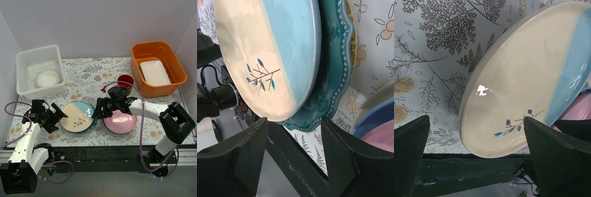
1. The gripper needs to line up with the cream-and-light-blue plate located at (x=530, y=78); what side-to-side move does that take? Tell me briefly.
I'd say 57 mm to the right.
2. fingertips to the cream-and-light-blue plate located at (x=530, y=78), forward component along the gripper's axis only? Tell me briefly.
Still 46 mm.
